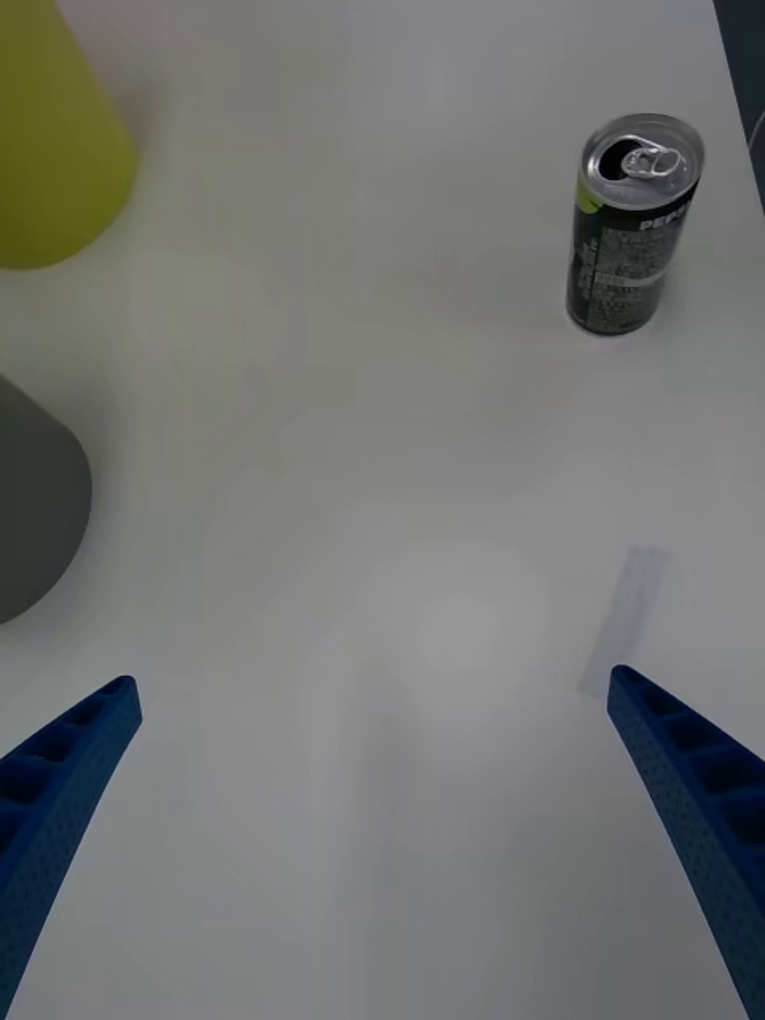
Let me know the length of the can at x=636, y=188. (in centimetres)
About 10.8 cm
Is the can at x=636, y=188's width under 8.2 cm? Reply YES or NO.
YES
